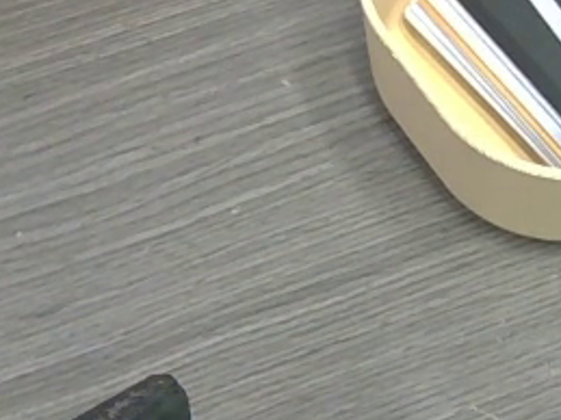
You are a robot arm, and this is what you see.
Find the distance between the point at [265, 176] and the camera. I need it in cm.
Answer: The depth is 26.5 cm.
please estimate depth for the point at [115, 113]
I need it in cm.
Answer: The camera is 28.1 cm from the point at [115, 113].
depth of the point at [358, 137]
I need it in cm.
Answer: Roughly 26.6 cm.
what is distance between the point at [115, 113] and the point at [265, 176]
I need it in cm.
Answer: 4.8 cm
